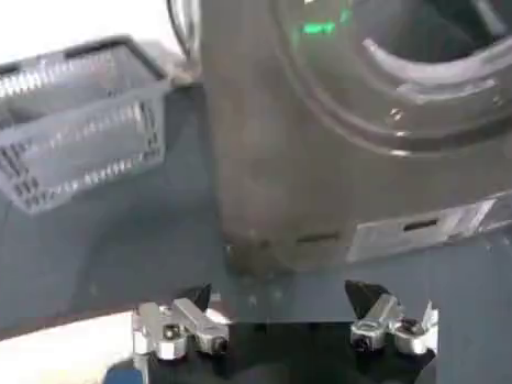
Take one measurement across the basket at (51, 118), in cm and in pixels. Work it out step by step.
Physical size ≈ 30.9 cm
Edges: (39, 56), (74, 195)
Apparent size = sqrt((74 - 39)^2 + (195 - 56)^2) = 143 px
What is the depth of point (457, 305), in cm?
66.2
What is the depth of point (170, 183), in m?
0.86
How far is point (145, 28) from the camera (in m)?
0.93
